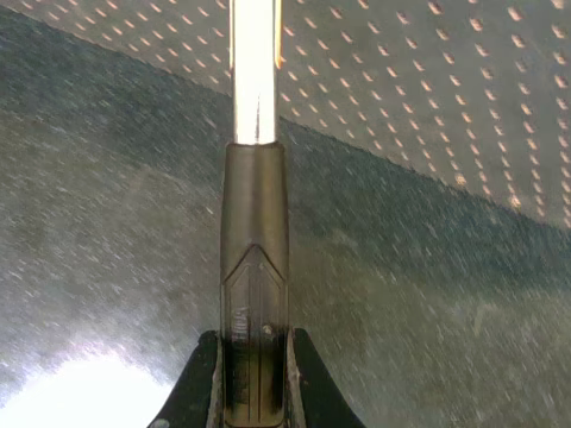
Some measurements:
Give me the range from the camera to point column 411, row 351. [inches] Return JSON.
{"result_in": 12.3}
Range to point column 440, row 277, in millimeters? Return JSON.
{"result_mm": 335}
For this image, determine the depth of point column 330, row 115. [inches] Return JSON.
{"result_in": 13.2}
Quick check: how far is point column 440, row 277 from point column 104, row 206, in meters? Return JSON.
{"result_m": 0.282}
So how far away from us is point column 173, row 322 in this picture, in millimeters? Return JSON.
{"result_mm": 283}
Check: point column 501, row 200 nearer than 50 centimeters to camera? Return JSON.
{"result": true}
